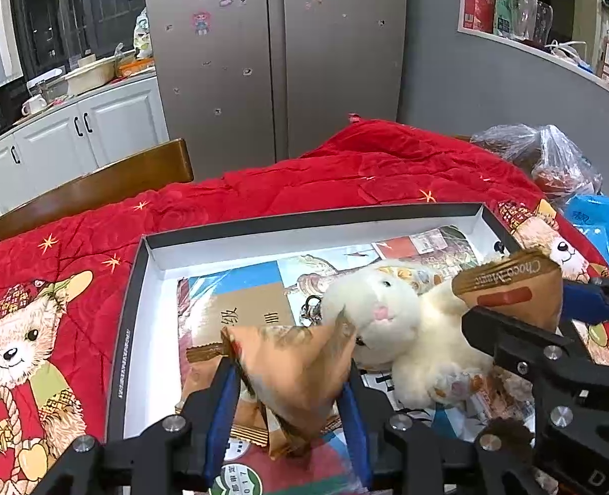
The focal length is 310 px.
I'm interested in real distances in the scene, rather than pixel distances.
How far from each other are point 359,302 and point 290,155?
43.92 inches

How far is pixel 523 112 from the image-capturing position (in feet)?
2.084

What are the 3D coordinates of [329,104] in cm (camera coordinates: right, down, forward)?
(10.0, -54.5, 108.2)

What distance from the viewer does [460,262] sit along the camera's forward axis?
0.251m

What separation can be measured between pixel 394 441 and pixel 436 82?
47.11 inches

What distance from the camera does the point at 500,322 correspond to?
99 millimetres

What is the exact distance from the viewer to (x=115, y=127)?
1.226 meters

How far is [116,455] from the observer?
0.182 feet

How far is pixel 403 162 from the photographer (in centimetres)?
38.5

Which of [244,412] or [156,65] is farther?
[156,65]

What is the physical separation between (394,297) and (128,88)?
1.525m

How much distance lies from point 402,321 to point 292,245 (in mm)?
129

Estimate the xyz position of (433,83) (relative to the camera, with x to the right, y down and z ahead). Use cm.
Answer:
(48.0, -62.1, 96.3)

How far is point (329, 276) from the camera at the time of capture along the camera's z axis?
23.6 cm

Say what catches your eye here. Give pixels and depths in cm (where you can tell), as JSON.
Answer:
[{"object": "white plush toy", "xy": [400, 315], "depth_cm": 14.3}, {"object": "blue pack", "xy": [606, 234]}, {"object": "tan pyramid snack packet", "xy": [295, 375], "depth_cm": 8.5}, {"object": "white box tray", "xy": [154, 270], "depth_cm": 22.6}]

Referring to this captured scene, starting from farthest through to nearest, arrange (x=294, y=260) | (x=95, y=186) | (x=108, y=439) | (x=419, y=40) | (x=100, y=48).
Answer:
(x=100, y=48), (x=419, y=40), (x=95, y=186), (x=294, y=260), (x=108, y=439)

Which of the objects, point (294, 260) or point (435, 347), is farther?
point (294, 260)

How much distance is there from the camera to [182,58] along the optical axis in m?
0.826
